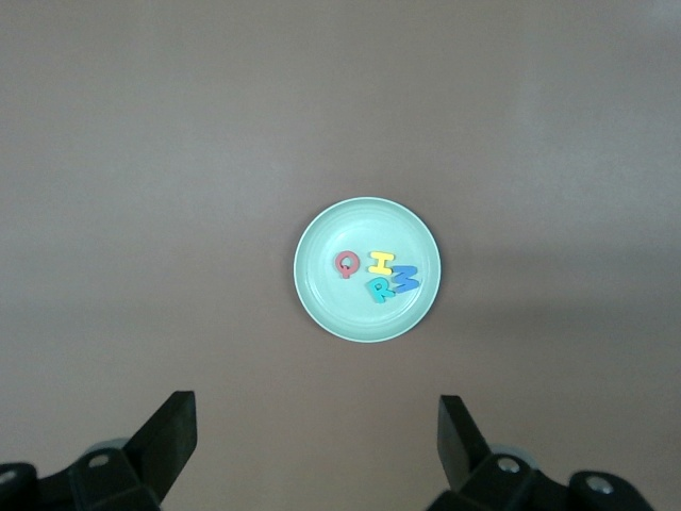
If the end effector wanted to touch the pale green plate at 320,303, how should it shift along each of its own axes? left 0.9 inches, down 1.4 inches and forward 16.5 inches
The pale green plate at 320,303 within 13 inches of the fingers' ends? no
